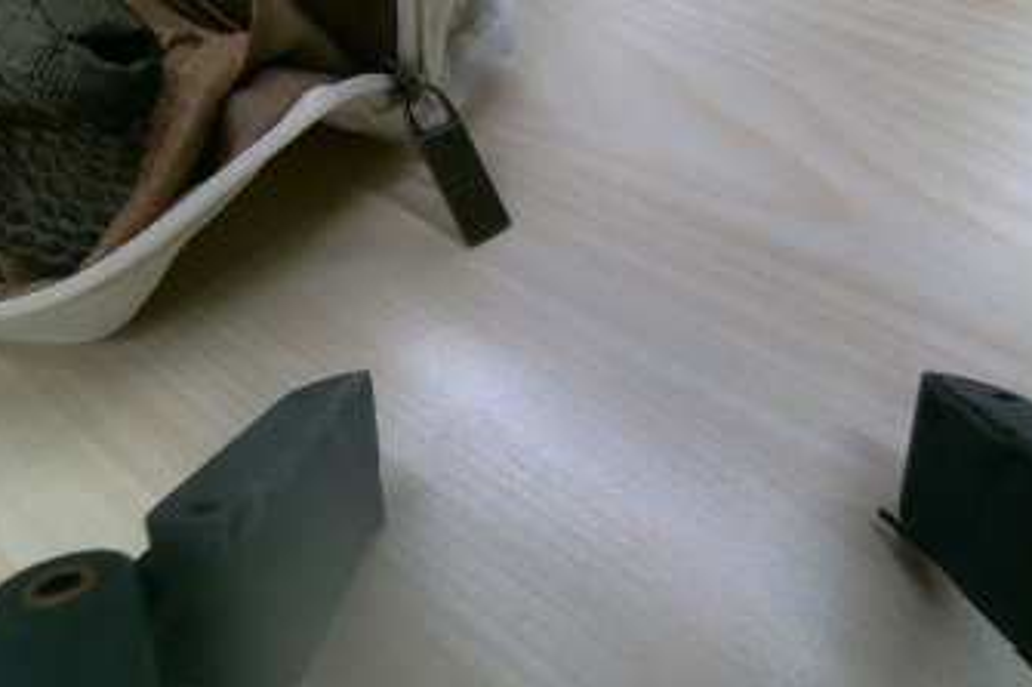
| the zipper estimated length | 1.3 inches |
